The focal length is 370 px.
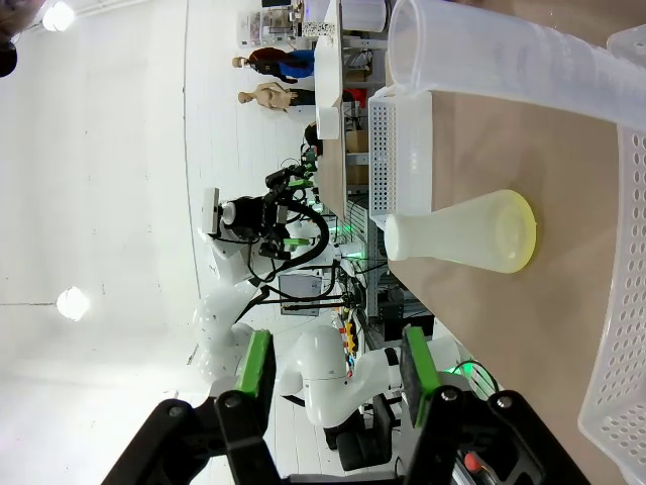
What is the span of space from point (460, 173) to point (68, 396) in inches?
165.84

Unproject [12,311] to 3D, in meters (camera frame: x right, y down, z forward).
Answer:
(-4.392, 0.905, 3.695)

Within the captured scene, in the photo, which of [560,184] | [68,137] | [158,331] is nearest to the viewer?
[560,184]

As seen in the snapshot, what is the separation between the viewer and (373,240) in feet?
6.02

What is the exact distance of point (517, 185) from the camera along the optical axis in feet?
1.34

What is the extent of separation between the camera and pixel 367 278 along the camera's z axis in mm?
1878

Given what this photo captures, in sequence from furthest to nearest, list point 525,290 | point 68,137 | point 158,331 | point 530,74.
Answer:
point 158,331 → point 68,137 → point 525,290 → point 530,74

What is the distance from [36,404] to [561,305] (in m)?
4.38

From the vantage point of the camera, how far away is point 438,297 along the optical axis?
0.67m

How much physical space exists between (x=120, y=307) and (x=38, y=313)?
1322 mm

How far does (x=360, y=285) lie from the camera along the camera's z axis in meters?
1.99

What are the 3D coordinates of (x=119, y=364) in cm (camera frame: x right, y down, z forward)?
(-244.4, 138.5, 369.2)

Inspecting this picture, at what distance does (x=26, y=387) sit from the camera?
289.7 cm

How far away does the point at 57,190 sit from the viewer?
3652 mm

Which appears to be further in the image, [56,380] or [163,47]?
[163,47]

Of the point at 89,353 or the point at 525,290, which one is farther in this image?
the point at 89,353

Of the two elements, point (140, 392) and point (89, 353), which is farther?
point (89, 353)

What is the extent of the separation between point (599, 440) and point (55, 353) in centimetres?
516.7

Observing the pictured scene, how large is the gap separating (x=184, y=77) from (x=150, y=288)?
2.63 metres

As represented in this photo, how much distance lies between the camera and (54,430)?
2.47 meters

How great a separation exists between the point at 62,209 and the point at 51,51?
2.09 metres

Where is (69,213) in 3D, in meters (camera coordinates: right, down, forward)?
(-3.217, -0.416, 3.770)

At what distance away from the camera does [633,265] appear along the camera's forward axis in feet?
0.60
